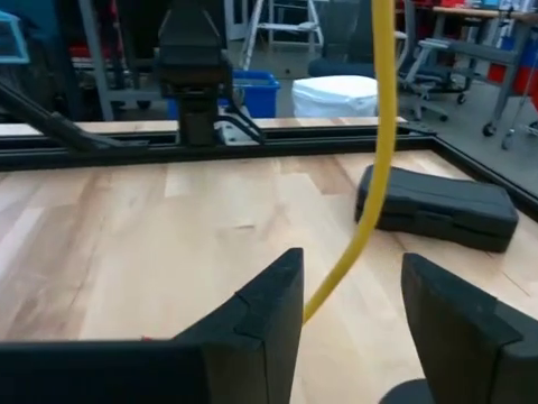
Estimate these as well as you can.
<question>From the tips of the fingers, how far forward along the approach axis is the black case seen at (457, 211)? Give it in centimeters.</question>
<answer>The black case seen at (457, 211): 22.7 centimeters.</answer>
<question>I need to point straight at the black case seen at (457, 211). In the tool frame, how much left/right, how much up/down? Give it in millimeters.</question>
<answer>Aligning the claw with the black case seen at (457, 211) in the gripper's frame takes 120 millimeters to the right and 73 millimeters down.</answer>
